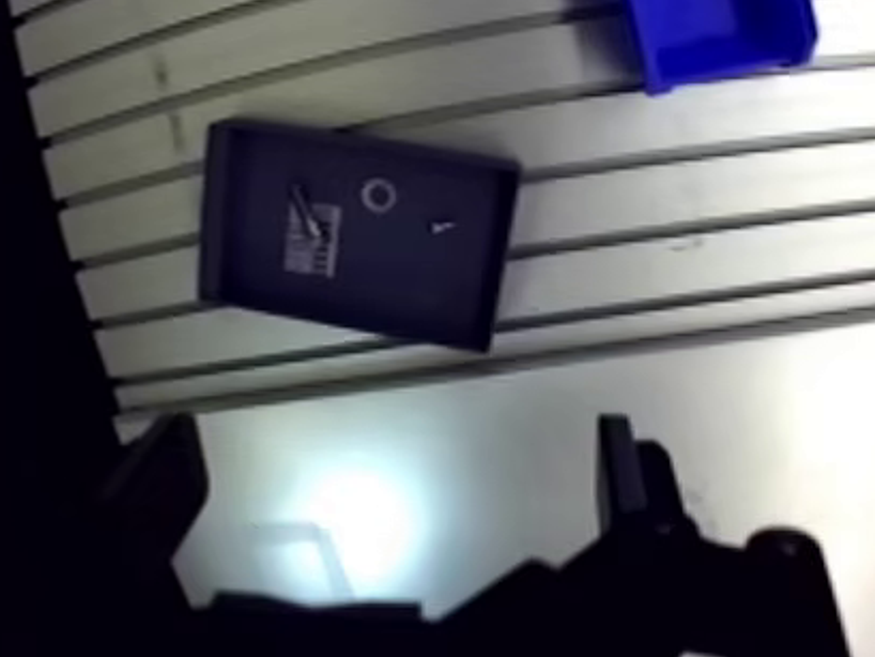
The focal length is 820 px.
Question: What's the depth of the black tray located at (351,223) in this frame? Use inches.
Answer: 21.2 inches.

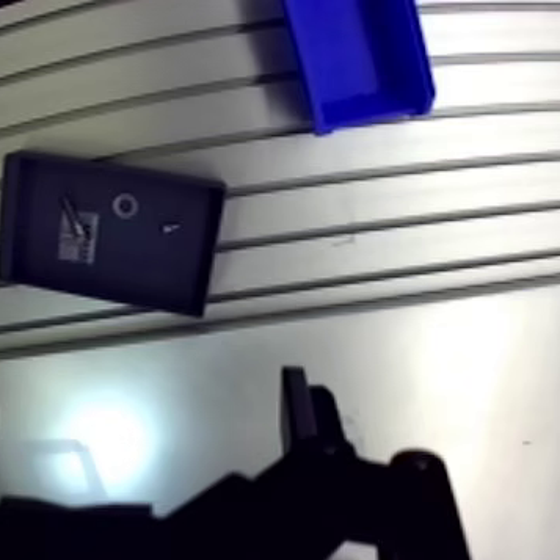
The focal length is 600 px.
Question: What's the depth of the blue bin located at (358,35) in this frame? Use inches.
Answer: 19.3 inches.

